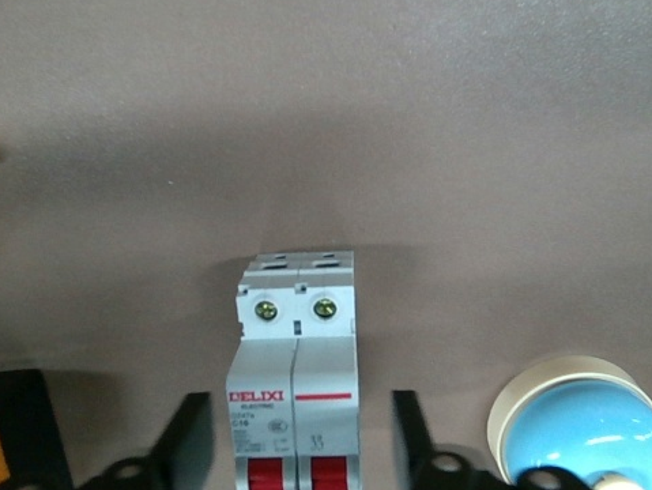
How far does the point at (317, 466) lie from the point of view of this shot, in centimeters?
Maybe 14.8 cm.
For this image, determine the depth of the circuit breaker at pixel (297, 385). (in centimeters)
It's 14.2 cm away.
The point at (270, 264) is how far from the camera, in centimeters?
Its depth is about 18.4 cm.
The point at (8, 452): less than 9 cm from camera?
no
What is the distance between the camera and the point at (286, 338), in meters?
The camera is 0.161 m from the point at (286, 338).
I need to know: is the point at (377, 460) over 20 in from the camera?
no
